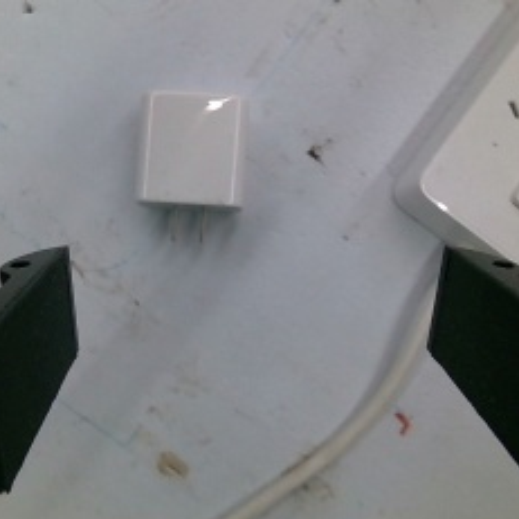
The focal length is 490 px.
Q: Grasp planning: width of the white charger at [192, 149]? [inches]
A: Maybe 1.8 in.
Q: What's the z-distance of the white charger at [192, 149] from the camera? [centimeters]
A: The camera is 21.1 cm from the white charger at [192, 149].
